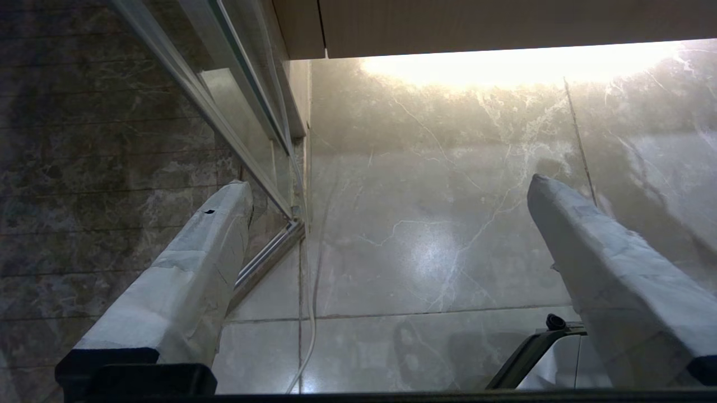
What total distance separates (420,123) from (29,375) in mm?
748

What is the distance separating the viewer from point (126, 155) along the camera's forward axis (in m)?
0.654

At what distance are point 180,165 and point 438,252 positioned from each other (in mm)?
480

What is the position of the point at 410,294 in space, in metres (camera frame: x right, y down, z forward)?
(0.085, 0.141, 0.607)

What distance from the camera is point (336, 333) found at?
1.925 feet

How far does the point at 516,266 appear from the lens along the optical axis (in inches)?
24.51

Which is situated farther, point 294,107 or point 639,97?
point 639,97

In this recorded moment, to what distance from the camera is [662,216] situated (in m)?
0.656

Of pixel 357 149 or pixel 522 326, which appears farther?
pixel 357 149

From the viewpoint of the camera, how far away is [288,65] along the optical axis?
51.6cm

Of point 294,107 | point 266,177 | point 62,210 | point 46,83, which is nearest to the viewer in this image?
point 266,177

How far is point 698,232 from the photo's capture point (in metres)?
0.649

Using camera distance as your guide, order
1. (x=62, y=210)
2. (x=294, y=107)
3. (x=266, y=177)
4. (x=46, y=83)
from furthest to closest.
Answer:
1. (x=46, y=83)
2. (x=62, y=210)
3. (x=294, y=107)
4. (x=266, y=177)

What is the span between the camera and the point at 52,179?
2.098ft

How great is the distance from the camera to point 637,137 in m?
0.699

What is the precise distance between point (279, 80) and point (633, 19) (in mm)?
498

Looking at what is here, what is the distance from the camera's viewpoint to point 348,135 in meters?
0.699

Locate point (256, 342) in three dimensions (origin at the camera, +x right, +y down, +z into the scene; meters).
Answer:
(-0.162, 0.212, 0.582)

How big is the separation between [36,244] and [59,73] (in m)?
0.342

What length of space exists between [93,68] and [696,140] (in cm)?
117.0

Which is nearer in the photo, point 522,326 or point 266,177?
point 266,177

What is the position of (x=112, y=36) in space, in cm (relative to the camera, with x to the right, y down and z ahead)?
(-49.1, -34.4, 72.7)

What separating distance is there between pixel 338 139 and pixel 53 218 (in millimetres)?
503
